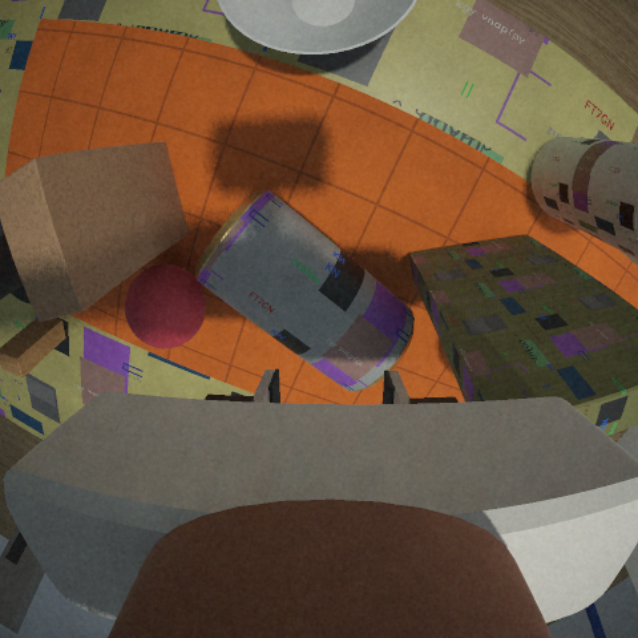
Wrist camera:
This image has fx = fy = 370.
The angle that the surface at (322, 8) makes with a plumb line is 90°.
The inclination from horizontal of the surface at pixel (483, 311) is 90°.
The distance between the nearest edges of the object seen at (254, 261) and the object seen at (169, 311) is 0.5 inches.
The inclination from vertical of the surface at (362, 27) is 31°.
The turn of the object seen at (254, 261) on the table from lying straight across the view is 40°.
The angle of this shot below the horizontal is 63°.
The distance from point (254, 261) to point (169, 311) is 2.8 inches.
